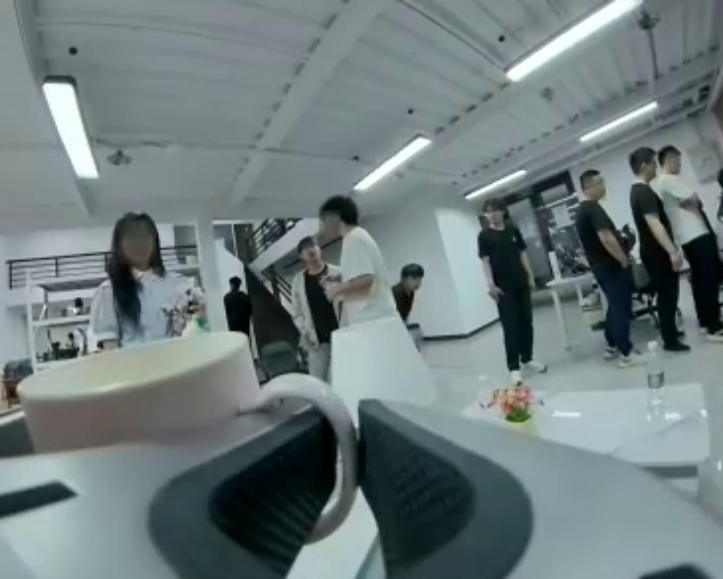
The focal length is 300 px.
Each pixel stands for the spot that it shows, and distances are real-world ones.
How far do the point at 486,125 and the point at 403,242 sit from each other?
290.3 centimetres

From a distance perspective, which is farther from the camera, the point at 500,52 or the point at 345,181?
the point at 345,181

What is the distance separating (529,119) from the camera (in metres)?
3.61

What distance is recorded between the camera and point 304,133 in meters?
2.93

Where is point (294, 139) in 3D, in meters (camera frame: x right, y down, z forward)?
(-0.739, -1.652, 2.992)

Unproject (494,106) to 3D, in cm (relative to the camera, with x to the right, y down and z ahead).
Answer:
(156.4, -205.8, 291.1)

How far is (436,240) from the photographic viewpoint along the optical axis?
549.9cm

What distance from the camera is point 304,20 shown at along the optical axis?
5.014ft

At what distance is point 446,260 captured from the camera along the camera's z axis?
544.3 centimetres

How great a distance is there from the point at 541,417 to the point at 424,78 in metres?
2.85

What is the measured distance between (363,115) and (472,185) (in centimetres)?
344.8

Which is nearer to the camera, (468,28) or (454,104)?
(468,28)

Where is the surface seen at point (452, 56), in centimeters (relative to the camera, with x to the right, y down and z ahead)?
(86.0, -206.2, 216.8)

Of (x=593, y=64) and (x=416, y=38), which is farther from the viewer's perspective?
(x=593, y=64)

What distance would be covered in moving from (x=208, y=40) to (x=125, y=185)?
7.812ft

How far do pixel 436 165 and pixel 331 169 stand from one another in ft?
6.07

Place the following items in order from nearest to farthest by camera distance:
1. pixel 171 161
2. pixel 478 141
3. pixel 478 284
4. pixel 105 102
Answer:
pixel 105 102
pixel 171 161
pixel 478 141
pixel 478 284

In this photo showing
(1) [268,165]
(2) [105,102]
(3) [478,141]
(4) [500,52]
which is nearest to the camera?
(2) [105,102]

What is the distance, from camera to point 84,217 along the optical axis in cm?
298.6

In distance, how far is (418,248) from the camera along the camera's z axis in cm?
582.2

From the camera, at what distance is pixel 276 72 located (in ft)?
6.40

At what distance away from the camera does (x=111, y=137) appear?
2.00 metres

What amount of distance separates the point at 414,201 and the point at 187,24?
15.963ft
